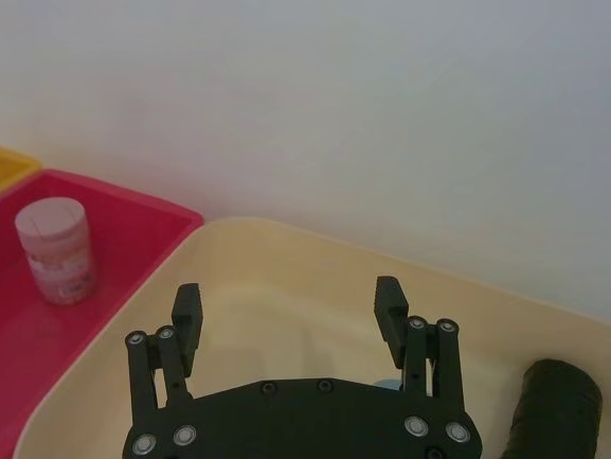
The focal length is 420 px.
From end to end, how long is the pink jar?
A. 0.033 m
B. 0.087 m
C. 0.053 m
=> B. 0.087 m
